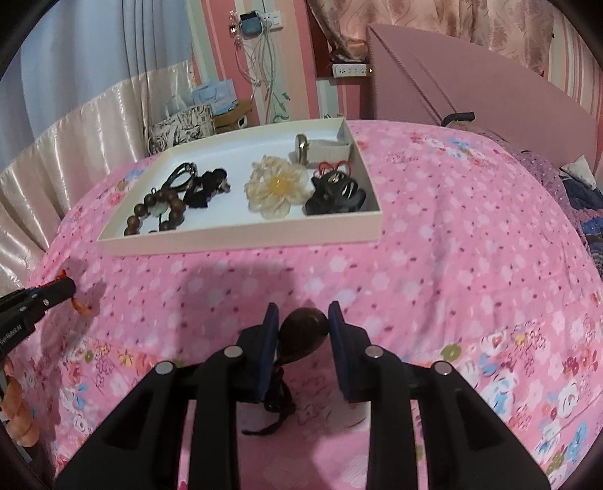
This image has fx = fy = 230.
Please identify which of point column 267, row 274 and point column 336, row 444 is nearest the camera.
Going with point column 336, row 444.
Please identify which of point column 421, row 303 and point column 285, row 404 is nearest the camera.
Going with point column 285, row 404.
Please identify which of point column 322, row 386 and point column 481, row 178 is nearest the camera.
Going with point column 322, row 386.
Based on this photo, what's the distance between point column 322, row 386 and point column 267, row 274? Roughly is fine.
Just about 102 millimetres.
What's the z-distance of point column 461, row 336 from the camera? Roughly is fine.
Estimated at 129 millimetres.
